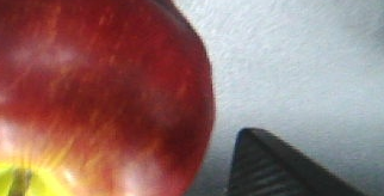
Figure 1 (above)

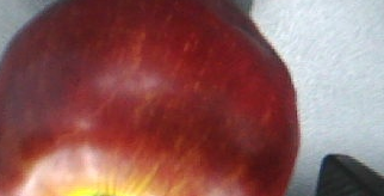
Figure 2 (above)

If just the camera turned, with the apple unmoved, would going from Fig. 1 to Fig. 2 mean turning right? no
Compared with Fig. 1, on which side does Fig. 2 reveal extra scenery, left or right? left
